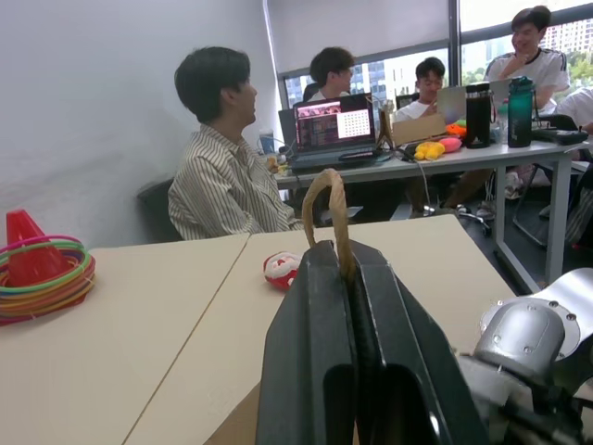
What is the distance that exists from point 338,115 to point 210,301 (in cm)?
99.8

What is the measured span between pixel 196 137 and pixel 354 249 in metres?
0.984

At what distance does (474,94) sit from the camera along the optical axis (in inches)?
46.28

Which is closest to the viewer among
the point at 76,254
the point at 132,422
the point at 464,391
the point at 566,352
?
the point at 464,391

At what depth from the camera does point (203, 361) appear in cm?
42.9

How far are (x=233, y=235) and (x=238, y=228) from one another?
0.093 m

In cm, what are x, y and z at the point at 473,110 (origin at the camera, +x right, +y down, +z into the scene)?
(59.0, -37.0, 119.2)

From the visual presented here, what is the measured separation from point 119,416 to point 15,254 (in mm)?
446

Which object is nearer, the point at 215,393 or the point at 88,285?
the point at 215,393

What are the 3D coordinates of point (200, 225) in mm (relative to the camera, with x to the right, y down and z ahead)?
(-249, 8, 965)

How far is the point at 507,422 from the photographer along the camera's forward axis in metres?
0.212

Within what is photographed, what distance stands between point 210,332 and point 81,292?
30.7 centimetres

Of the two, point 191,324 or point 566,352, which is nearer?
point 566,352

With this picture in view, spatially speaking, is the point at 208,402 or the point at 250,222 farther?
the point at 250,222

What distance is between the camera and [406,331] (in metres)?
0.062

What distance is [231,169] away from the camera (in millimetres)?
959

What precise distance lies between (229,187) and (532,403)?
808 mm

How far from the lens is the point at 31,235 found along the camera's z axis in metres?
0.677

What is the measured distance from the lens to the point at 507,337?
23.3cm

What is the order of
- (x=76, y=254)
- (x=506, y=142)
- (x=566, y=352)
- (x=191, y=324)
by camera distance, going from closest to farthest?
(x=566, y=352) < (x=191, y=324) < (x=76, y=254) < (x=506, y=142)

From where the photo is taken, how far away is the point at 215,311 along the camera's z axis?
1.728 ft

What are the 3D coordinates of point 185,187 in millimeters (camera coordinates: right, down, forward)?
(-278, -90, 933)

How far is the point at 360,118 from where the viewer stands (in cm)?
134.2
